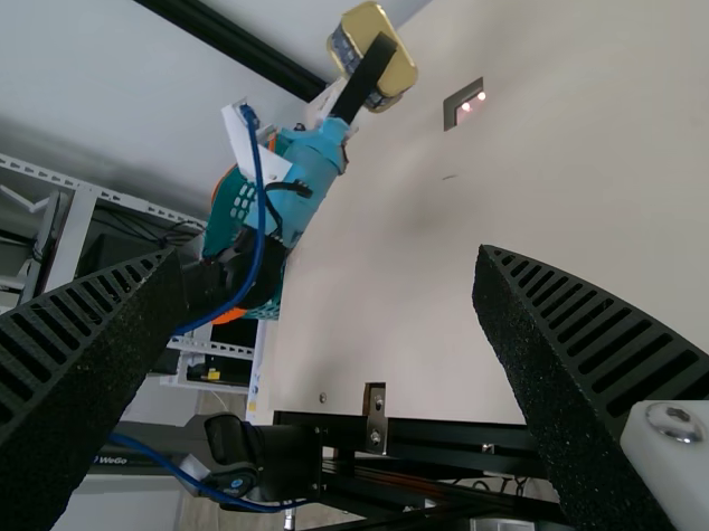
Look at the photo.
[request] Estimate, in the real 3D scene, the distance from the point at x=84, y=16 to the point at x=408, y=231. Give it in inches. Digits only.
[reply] 29.2
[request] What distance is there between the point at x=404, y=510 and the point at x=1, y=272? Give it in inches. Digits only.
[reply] 47.9
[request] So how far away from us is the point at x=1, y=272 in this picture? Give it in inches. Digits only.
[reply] 45.1
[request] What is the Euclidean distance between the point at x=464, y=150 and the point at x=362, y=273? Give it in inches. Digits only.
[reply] 8.4
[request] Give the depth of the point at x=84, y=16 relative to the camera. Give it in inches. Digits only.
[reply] 31.6
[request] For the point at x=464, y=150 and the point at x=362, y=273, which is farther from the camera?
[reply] point at x=362, y=273
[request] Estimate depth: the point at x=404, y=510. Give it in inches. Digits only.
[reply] 18.6
